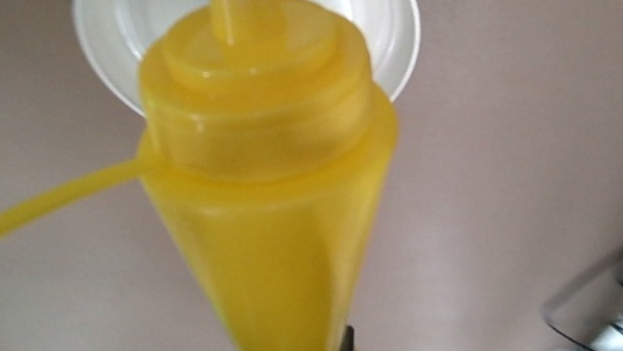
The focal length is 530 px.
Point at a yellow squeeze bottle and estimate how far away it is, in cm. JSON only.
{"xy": [267, 144], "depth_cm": 7.8}
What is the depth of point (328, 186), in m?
0.082
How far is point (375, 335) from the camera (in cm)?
90.8
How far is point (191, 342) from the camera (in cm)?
85.6
